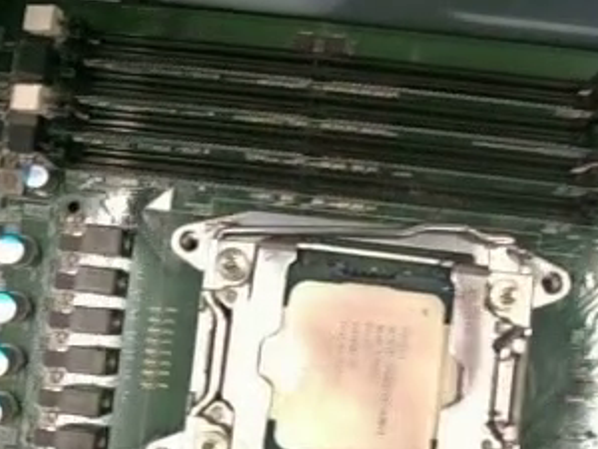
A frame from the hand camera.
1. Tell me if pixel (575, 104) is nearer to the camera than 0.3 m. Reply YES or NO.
YES
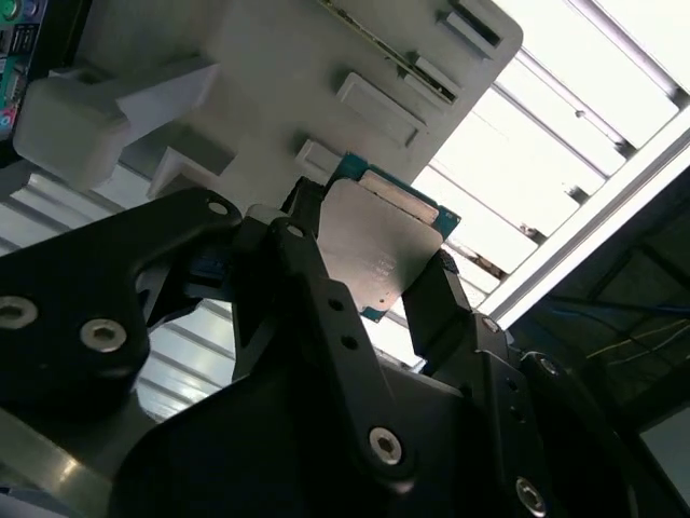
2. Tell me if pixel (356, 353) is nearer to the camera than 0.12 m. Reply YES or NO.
YES
